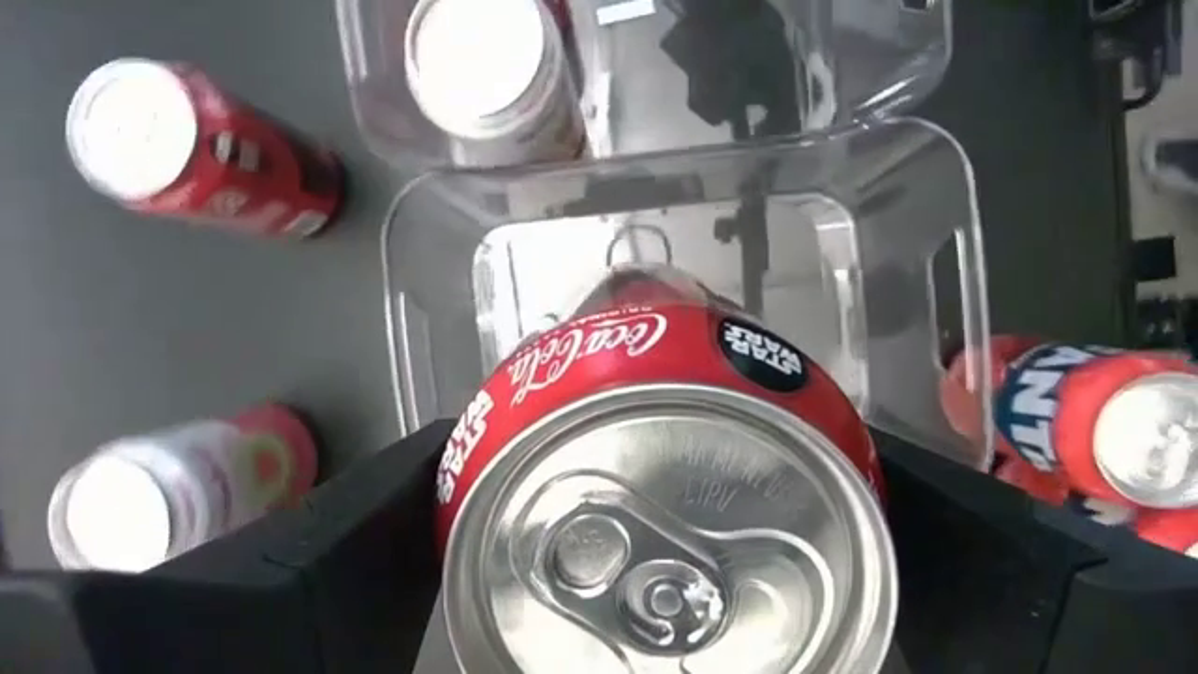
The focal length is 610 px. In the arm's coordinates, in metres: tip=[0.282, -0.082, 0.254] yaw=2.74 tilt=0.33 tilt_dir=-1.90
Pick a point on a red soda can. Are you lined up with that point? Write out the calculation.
Red soda can: at (656, 470)
Where the gripper would land: (660, 448)
Offset right in the picture ~ -0.003 m
Offset up in the picture ~ 0.004 m
Picture right, in the arm's axes = (cos(yaw), sin(yaw)) = (cos(2.74), sin(2.74)) = (-0.920, 0.391)
Picture up, in the arm's axes = (-sin(yaw), cos(yaw)) = (-0.391, -0.920)
Move = offset right * picture right + offset up * picture up = -0.003 * (-0.920, 0.391) + 0.004 * (-0.391, -0.920) = (0.001, -0.005) m
New position = tip + move = (0.282, -0.082) + (0.001, -0.005) = (0.283, -0.087) m
Distance to move = sqrt(0.001**2 + (-0.005)**2) = 0.005 m
Lined up (within 0.02 m)? 0.005 < 0.02, so yes
